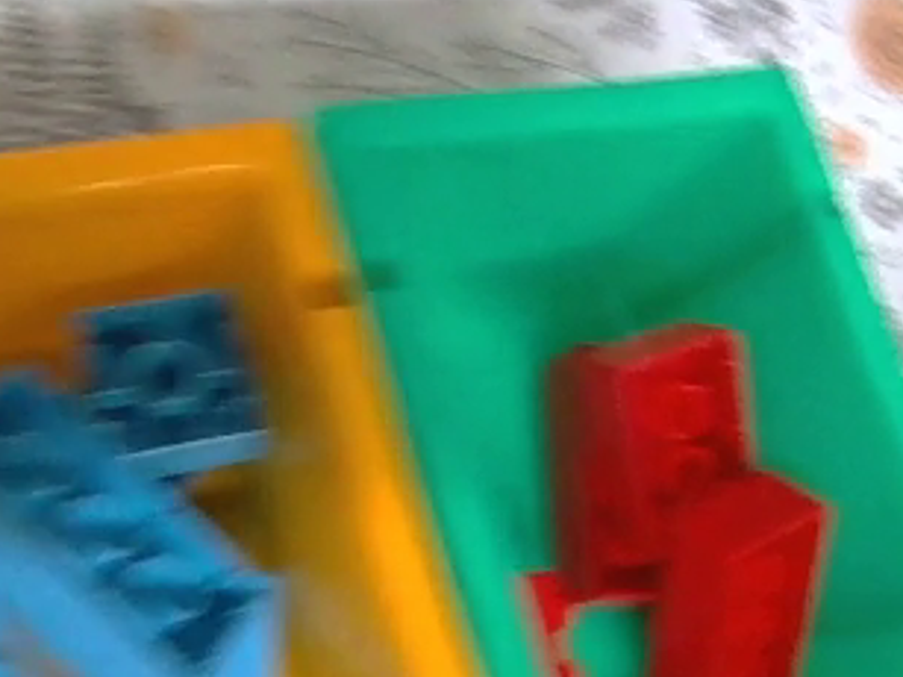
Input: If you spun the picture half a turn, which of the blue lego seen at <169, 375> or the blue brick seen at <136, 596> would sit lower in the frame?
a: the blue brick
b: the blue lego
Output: b: the blue lego
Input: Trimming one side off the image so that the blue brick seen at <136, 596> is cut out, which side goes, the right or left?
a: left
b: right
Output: a: left
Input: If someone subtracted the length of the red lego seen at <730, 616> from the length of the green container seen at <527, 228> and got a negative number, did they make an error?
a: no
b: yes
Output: b: yes
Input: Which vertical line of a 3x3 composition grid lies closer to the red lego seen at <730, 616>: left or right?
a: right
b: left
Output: a: right
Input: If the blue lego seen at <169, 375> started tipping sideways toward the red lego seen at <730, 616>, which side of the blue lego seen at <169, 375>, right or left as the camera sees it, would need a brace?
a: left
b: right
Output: b: right
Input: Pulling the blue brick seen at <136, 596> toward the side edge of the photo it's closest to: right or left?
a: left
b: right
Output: a: left
